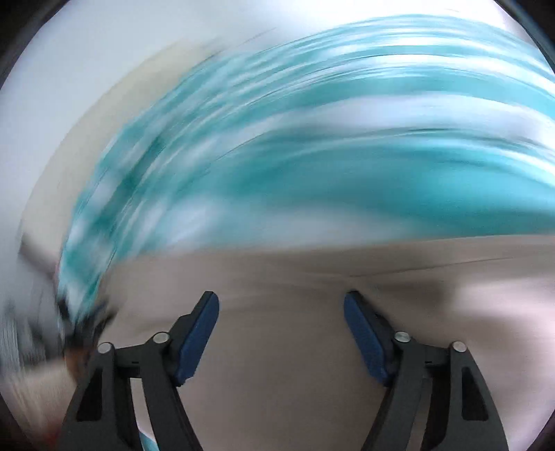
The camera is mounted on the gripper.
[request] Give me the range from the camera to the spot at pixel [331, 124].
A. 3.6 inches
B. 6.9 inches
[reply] B
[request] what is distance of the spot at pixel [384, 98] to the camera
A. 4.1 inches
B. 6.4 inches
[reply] B
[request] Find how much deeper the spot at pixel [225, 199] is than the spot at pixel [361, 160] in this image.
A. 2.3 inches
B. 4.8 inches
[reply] A
